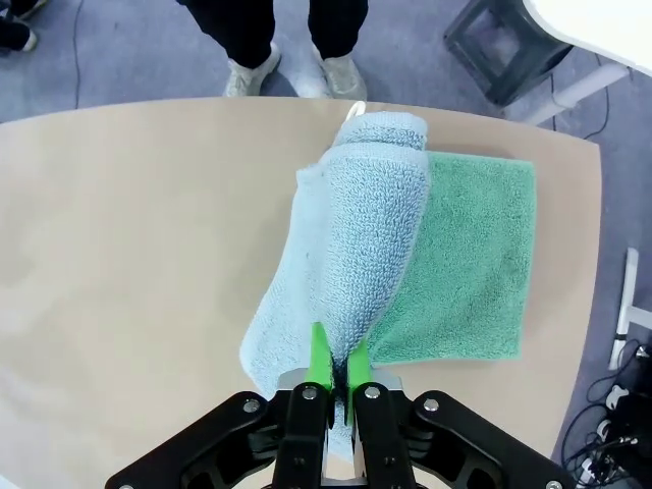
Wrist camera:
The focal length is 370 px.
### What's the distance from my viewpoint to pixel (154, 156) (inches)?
Approx. 12.7in.

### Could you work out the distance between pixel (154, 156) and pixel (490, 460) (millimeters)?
Approx. 355mm.

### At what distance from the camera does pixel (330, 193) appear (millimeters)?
Approx. 131mm.

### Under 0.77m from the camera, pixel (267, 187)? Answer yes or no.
Yes.

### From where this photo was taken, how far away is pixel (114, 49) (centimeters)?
Approx. 121.8cm.

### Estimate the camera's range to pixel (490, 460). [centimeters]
Approx. 7.5cm.

